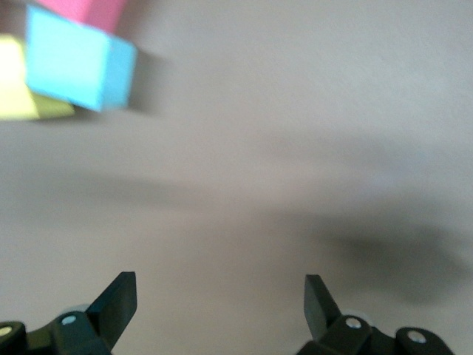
If the pink block at (100, 14) and the yellow block at (20, 103) were accidentally swapped, on which side of the yellow block at (20, 103) would the pink block at (100, 14) then be, left or right? -> Left.
To push the blue block at (81, 66) off the nearer of the photo's left and right edges, which side of it do I poke, right or left? -> Right.
If this photo were flipped top-to-bottom, would the yellow block at (20, 103) be to the right or left of the pink block at (100, 14)? -> Left.
